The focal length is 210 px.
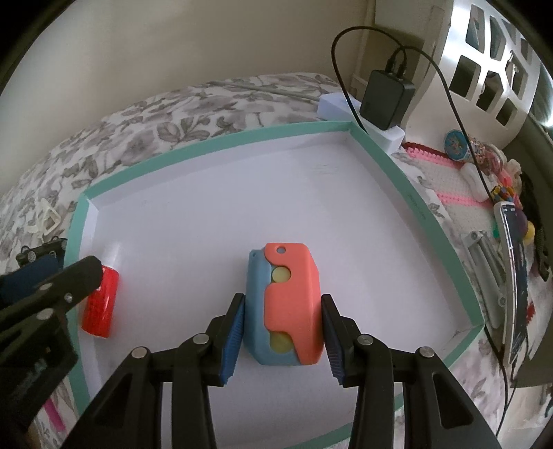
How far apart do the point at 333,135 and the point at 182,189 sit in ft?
0.521

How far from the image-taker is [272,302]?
102mm

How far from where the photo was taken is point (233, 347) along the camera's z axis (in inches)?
3.24

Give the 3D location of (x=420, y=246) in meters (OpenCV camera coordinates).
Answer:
(0.118, 0.002, 0.152)

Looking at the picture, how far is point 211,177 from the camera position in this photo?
0.177m

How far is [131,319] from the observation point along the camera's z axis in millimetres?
116

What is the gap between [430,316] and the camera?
0.126 meters

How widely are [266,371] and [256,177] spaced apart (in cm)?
15.0

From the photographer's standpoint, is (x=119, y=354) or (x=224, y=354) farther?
(x=119, y=354)

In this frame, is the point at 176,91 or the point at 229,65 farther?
the point at 229,65

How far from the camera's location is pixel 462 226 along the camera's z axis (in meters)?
0.185

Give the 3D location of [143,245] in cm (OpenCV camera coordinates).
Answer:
(-10.7, 0.1, 14.3)

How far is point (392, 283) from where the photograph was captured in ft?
0.454

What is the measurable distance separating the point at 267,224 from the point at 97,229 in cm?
16.6

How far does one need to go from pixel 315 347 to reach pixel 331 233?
87 millimetres

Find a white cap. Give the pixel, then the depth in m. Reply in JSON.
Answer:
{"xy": [112, 254], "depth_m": 0.123}

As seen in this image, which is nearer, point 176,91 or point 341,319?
point 341,319

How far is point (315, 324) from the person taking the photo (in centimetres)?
9.8
